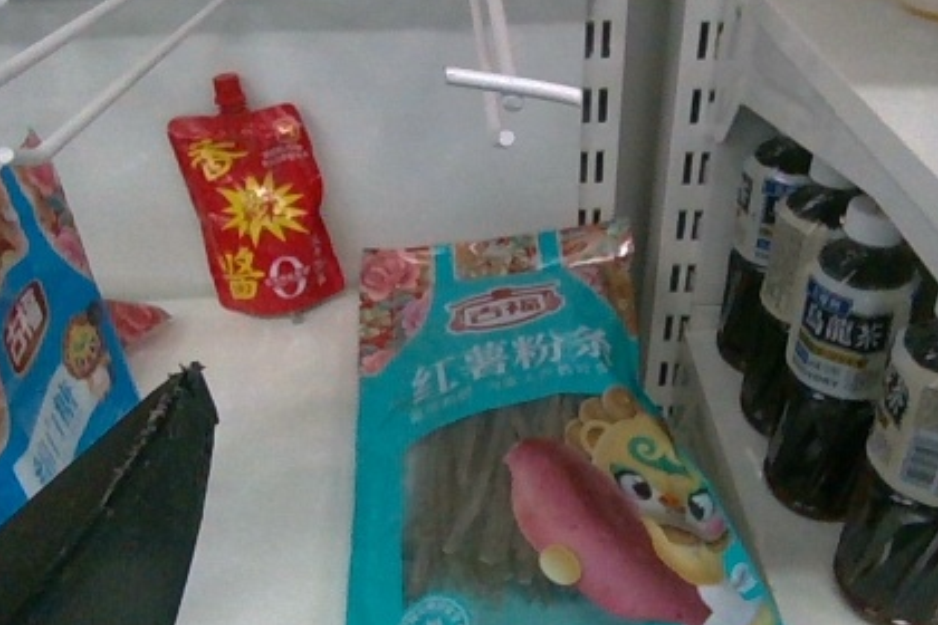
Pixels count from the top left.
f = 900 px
Q1. how long is the thing, the red pouch at <255, 210>
(Unit: mm) Leave out the unit.
A1. 176

Q2. How wide does the hand have to open to take the red pouch at <255, 210>? (Unit: mm) Leave out the unit.
A2. 91

Q3. Give me the direct distance from the red pouch at <255, 210> to the teal snack bag at <541, 523>. (Unit: mm) Leave out the unit.
A3. 309

Q4. which is nearer, the red pouch at <255, 210> or the teal snack bag at <541, 523>
A4. teal snack bag

